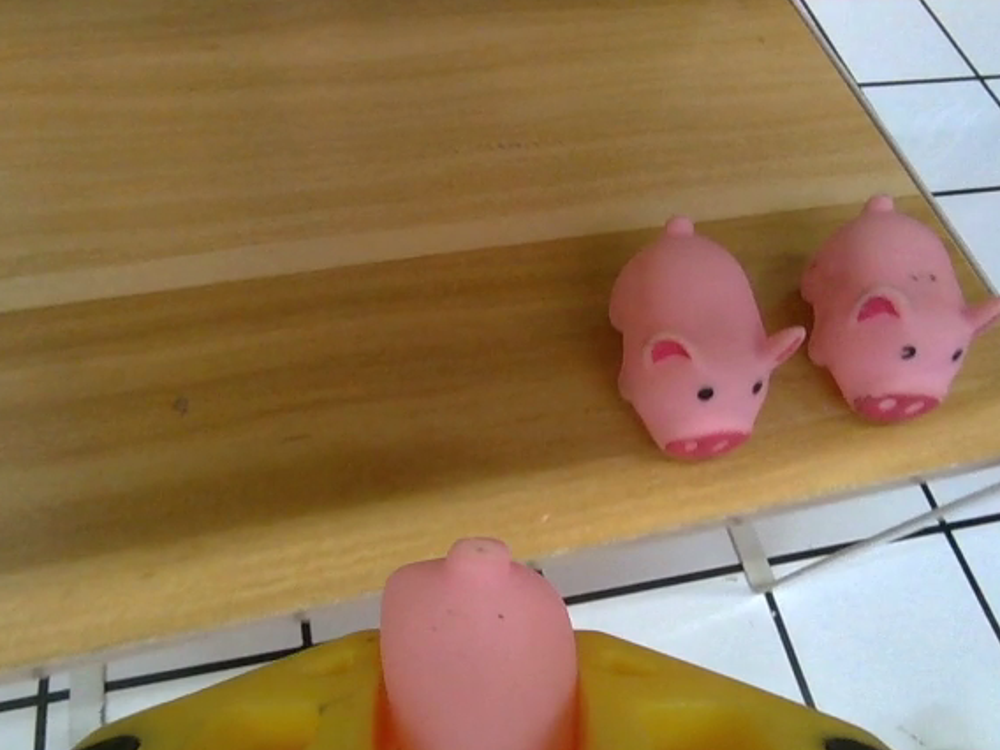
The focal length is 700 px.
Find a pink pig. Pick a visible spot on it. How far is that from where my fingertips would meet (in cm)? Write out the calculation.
Where the fingertips would meet: at (477, 664), depth ~ 9.4 cm
Pink pig: at (895, 335), depth ~ 14.4 cm
Ahead = object depth - fingertip depth = 14.4 - 9.4 = 5.0 cm
Right of the fingertips ~ 8.8 cm
Down from the fingertips ~ -5.0 cm
Straight-line distance = sqrt(ahead**2 + right**2 + down**2) = sqrt(5.0**2 + 8.8**2 + (-5.0)**2) = 11.3 cm
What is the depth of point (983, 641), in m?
0.306
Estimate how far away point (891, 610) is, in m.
0.309
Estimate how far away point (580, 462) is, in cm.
14.9
